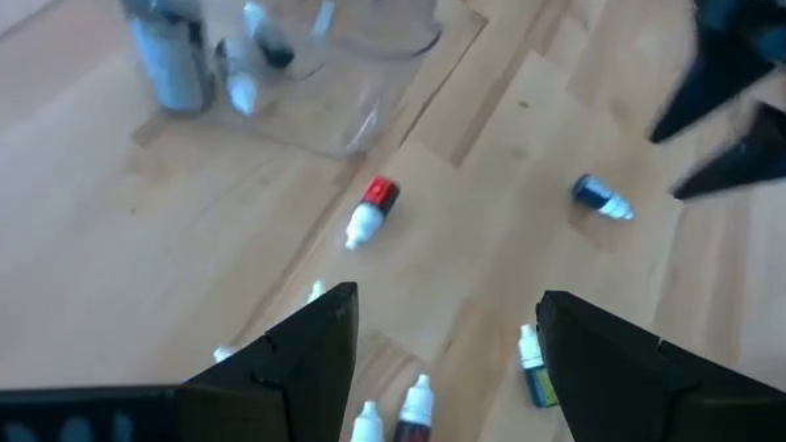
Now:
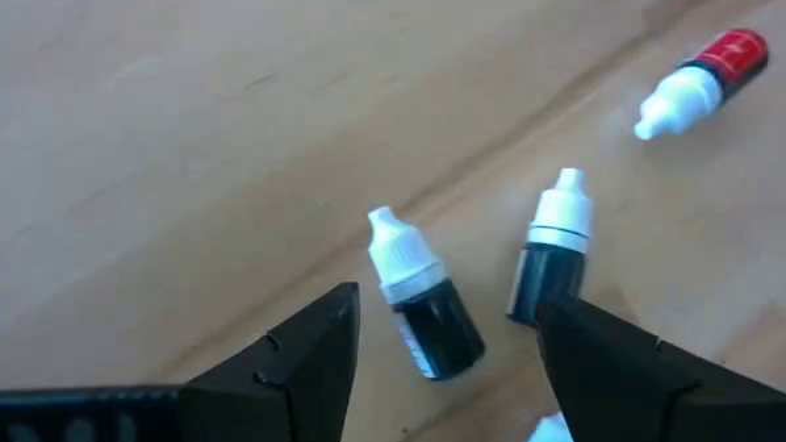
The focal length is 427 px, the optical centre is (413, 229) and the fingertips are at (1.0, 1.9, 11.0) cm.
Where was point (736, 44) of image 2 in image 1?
[378, 185]
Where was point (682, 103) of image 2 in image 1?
[363, 225]
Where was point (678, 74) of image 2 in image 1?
[357, 209]
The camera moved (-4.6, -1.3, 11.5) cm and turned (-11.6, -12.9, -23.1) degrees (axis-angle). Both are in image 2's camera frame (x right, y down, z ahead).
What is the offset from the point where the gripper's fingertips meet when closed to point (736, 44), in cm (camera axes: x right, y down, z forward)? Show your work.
Same point in image 1: (378, 185)
Lens distortion: small
Corrected for the turn = (378, 185) rotated by (11.6, 12.9, 23.1) degrees = (512, 104)
Disparity in x = 512 - 736 = -224 px
Pixels from centre = 512 - 413 = 99 px
Depth = (focal length × move right - pixels from centre × move ahead) / disparity = (427 × (-4.6) - 99 × 11.5) / (-224) = (-1964.2 - 1138.5) / (-224) = -3102.7 / (-224) = 13.9 cm
Right of the camera ≈ 10.7 cm
Down from the camera ≈ -6.1 cm
From the fingertips = (right, down, depth) - fingertips = (10.7, -6.1, 13.9) - (1.0, 1.9, 11.0) = (9.7, -8.0, 2.9) cm
Is that point where the fingertips would close? no
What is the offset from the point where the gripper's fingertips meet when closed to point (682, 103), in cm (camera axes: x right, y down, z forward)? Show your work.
Same point in image 1: (363, 225)
Lens distortion: small
Corrected for the turn = (363, 225) rotated by (11.6, 12.9, 23.1) degrees = (481, 139)
Disparity in x = 481 - 682 = -201 px
Pixels from centre = 481 - 413 = 68 px
Depth = (focal length × move right - pixels from centre × move ahead) / disparity = (427 × (-4.6) - 68 × 11.5) / (-201) = (-1964.2 - 782) / (-201) = -2746.2 / (-201) = 13.7 cm
Right of the camera ≈ 8.8 cm
Down from the camera ≈ -4.1 cm
From the fingertips = (right, down, depth) - fingertips = (8.8, -4.1, 13.7) - (1.0, 1.9, 11.0) = (7.8, -6.0, 2.7) cm
Is that point where the fingertips would close? no
